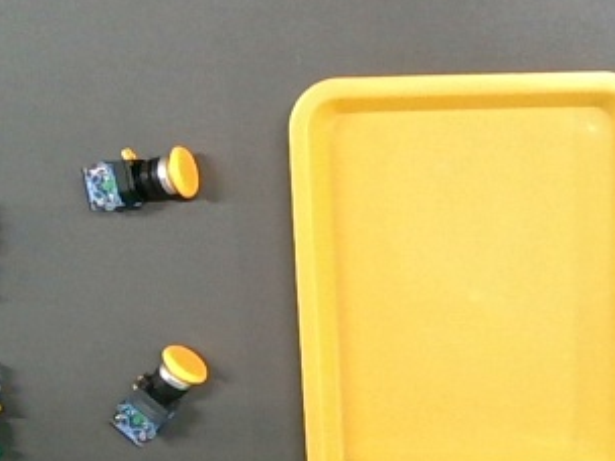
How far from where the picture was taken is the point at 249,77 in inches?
24.33

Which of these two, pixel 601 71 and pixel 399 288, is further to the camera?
pixel 399 288

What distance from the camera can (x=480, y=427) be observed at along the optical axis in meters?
0.609

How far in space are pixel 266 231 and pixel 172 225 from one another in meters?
0.074

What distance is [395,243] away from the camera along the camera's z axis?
607 millimetres

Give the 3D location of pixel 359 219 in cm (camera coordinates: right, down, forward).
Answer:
(4.1, -0.8, 61.0)

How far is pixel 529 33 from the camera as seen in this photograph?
0.577 metres

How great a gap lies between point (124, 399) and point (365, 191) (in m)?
0.262

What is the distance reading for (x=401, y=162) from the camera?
0.600 m

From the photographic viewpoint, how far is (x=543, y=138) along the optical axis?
0.580m

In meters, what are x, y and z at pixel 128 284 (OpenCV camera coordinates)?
(-0.140, 0.044, 0.651)

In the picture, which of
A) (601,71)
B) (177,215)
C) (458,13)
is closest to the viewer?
(601,71)

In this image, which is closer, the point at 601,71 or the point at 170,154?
the point at 601,71

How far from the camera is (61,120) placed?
0.647 m

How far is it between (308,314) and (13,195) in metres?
0.256

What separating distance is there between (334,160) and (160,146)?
0.449ft

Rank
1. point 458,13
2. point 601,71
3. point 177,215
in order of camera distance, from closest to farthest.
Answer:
point 601,71 < point 458,13 < point 177,215

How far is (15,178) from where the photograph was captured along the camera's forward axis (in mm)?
658

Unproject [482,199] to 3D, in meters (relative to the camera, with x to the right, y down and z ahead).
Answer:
(0.135, -0.024, 0.592)

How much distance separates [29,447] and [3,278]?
5.65 inches

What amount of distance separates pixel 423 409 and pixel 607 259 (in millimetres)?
188

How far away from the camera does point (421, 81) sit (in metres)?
0.564
